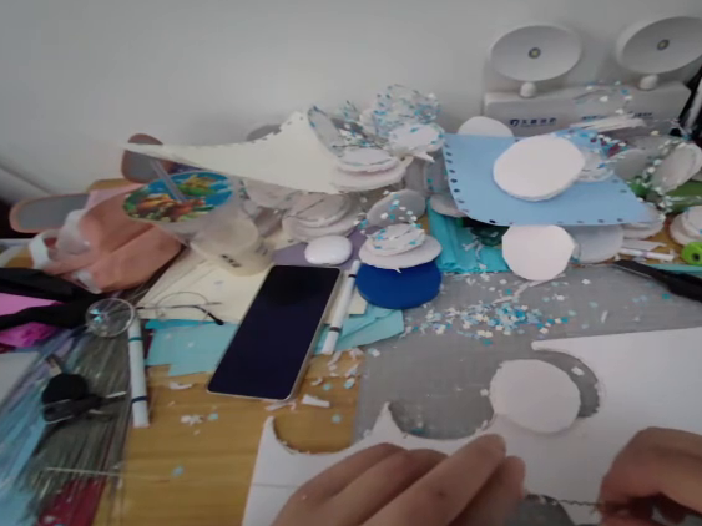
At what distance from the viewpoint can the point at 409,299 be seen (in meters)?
0.38

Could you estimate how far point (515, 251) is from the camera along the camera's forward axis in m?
0.35

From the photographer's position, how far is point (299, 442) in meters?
0.31

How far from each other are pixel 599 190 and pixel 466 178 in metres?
0.13

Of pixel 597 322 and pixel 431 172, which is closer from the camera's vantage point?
pixel 597 322

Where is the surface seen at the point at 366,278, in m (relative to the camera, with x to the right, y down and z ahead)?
(0.016, 0.020, 0.397)

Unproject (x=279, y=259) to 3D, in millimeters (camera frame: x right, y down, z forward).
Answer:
(-71, -5, 444)

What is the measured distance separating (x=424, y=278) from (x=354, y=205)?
138mm

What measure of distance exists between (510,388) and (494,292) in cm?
12.6

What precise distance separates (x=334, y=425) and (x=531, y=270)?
0.793 feet

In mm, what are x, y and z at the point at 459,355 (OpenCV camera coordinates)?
(91, 105, 325)

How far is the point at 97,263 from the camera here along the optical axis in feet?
1.51

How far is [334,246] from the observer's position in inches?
17.13

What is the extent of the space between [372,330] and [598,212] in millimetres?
257

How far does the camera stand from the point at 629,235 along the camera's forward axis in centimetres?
35.7

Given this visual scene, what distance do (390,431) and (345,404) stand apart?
0.157 feet

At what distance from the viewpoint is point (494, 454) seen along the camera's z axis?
5.42 inches

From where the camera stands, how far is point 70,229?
0.53 m

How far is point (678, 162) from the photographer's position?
1.109 ft
